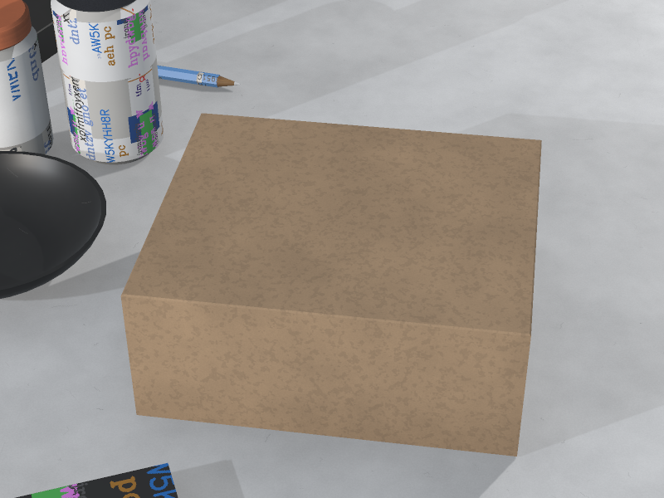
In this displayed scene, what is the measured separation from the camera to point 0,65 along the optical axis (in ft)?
2.683

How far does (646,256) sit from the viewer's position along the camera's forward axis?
79.6cm

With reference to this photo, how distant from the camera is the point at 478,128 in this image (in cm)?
91.0

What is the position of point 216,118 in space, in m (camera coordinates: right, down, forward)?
(-0.067, -0.076, 0.768)

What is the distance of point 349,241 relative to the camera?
674mm

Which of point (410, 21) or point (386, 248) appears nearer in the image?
point (386, 248)

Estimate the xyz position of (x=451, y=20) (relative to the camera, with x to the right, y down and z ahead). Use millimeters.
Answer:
(93, -179, 1034)

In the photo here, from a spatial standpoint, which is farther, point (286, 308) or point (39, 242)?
point (39, 242)

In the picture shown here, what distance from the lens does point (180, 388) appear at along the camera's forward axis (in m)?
0.674

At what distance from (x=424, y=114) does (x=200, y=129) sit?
0.219m

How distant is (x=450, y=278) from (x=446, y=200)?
0.066 m

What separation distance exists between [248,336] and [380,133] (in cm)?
16.9

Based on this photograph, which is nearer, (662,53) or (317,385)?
(317,385)

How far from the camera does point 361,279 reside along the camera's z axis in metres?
0.650

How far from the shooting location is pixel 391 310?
2.070 feet

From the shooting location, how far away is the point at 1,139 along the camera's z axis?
84.8cm

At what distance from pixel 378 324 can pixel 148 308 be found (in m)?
0.113
